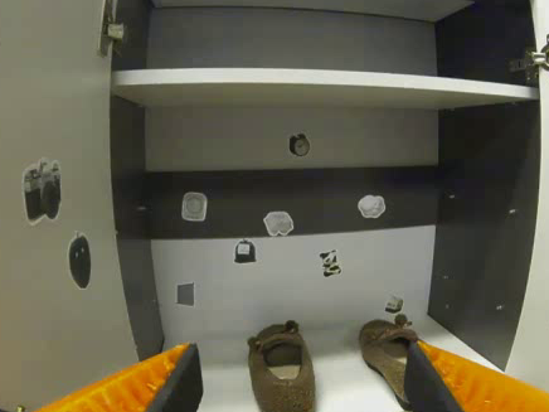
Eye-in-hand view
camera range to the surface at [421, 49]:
598 mm
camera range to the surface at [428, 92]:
418 mm
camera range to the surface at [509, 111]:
477 mm
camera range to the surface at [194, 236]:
628 mm
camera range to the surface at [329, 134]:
621 mm
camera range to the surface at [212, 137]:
602 mm
